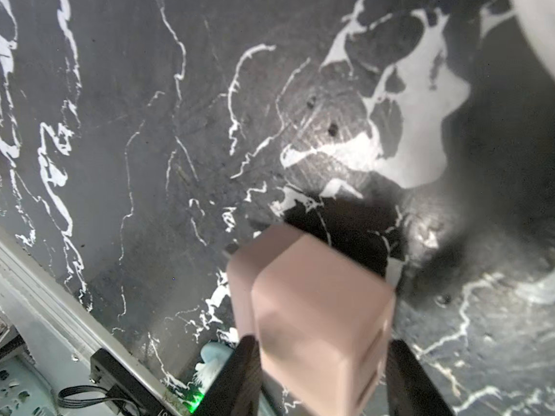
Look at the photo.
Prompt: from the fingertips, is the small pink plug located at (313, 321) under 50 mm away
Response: Yes

